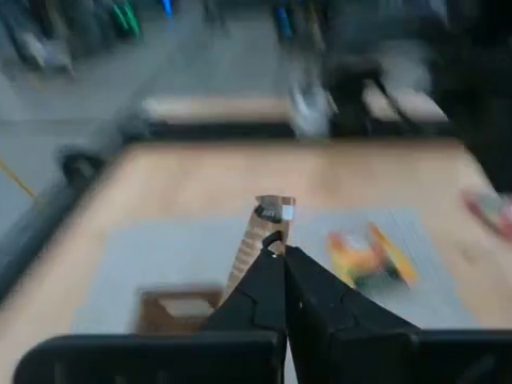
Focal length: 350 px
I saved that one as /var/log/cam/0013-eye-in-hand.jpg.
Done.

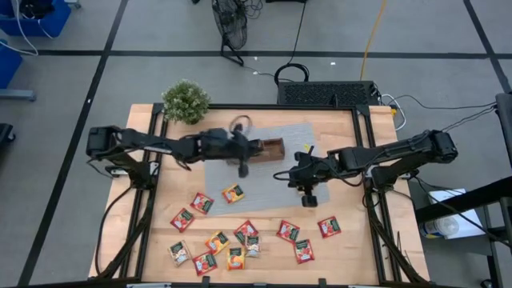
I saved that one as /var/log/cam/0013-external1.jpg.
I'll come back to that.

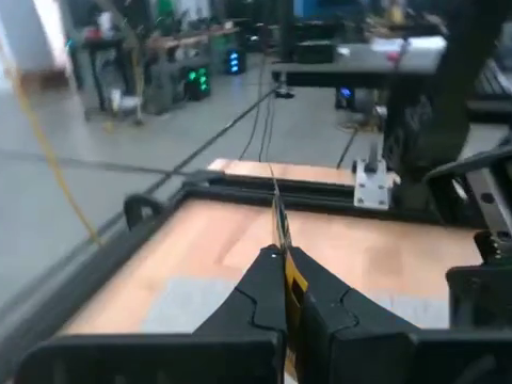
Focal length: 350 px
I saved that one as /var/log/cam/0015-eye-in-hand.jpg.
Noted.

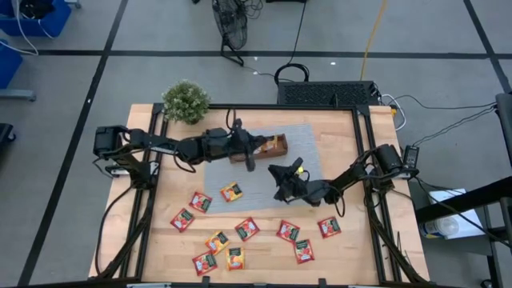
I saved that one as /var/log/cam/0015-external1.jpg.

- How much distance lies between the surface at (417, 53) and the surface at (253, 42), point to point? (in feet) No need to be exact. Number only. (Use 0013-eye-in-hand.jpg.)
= 14
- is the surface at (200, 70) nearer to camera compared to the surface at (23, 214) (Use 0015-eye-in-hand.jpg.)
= no
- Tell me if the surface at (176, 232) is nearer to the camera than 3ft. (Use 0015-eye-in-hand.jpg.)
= yes
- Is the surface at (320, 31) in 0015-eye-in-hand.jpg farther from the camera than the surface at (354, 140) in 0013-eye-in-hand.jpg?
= yes
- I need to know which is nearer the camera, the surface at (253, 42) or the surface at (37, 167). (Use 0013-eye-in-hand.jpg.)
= surface at (37, 167)
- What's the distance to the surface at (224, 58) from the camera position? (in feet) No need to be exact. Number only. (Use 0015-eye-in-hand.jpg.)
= 16
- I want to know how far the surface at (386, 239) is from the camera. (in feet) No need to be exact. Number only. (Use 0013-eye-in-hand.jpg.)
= 1
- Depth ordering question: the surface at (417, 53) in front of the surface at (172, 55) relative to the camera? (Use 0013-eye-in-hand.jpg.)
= yes
